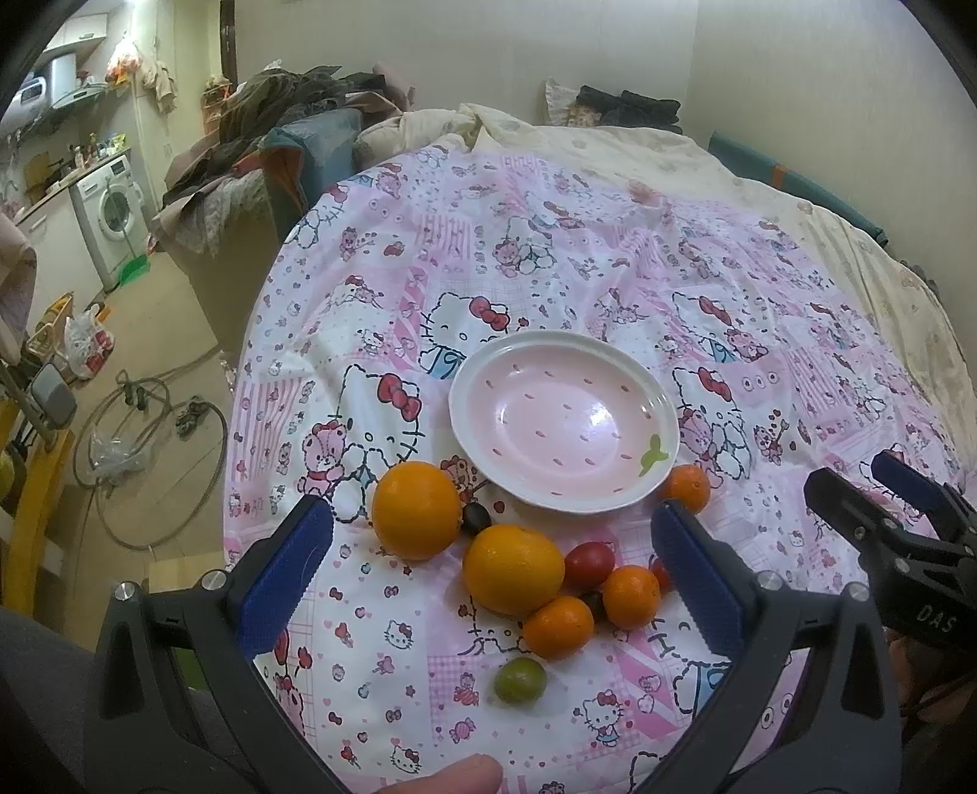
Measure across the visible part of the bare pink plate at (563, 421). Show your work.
Physical size ≈ 19.2 cm
Edge pixels: (454, 381), (672, 463)
Size in pixels = √((672 − 454)² + (463 − 381)²) = 233 px
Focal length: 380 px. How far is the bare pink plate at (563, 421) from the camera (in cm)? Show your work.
Distance from the camera = focal length × physical size ÷ size in pixels = 380 × 19.2 ÷ 233 = 31.3 cm
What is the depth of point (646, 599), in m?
0.19
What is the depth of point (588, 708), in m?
0.16
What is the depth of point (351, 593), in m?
0.20
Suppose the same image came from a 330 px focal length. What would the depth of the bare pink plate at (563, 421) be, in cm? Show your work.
Distance from the camera = focal length × physical size ÷ size in pixels = 330 × 19.2 ÷ 233 = 27.2 cm
